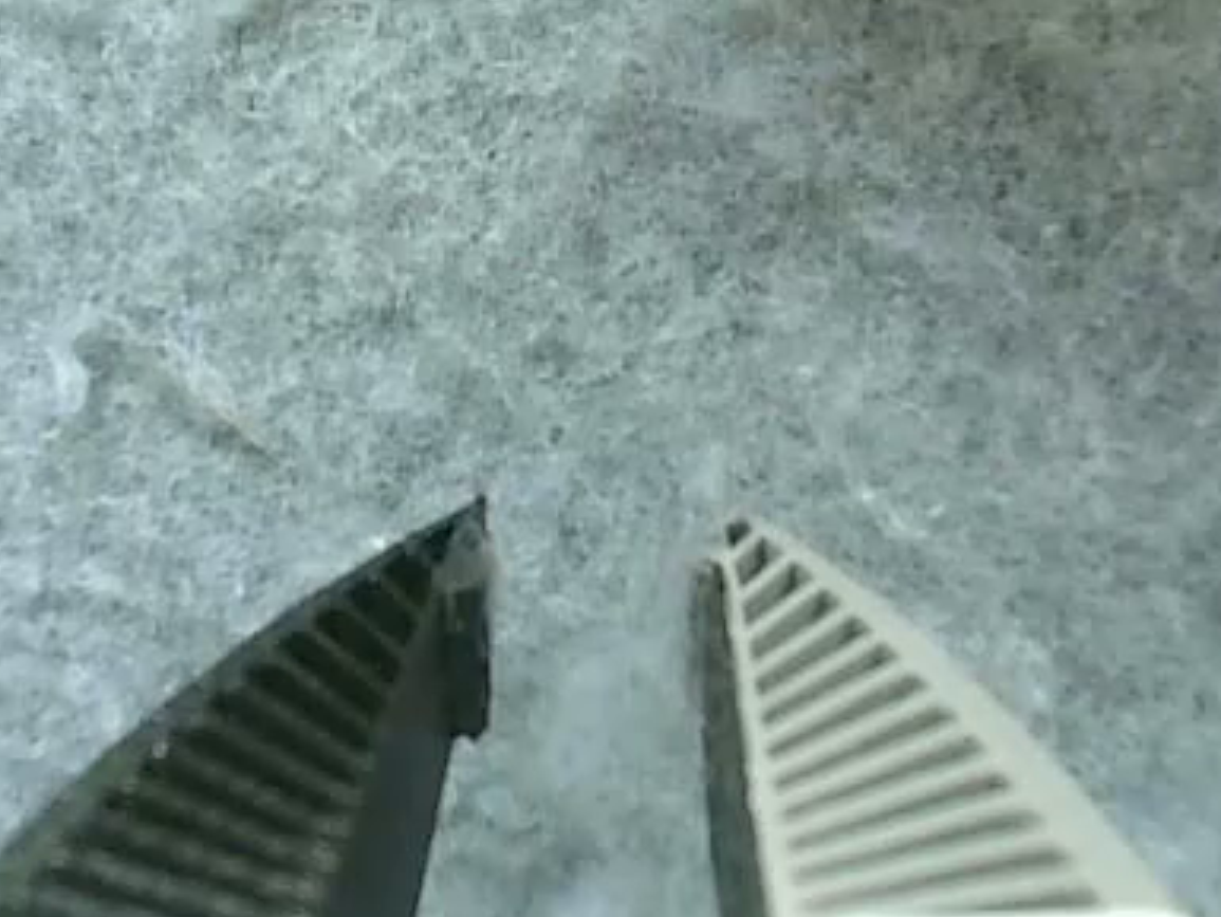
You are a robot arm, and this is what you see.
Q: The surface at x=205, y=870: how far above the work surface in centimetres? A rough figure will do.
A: Approx. 5 centimetres.
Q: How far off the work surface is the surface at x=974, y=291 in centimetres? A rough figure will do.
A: Approx. 0 centimetres.
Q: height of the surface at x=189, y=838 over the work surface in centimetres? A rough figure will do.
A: Approx. 5 centimetres.
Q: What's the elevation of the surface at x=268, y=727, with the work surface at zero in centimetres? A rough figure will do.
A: Approx. 4 centimetres.
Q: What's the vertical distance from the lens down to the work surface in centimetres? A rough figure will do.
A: Approx. 14 centimetres.
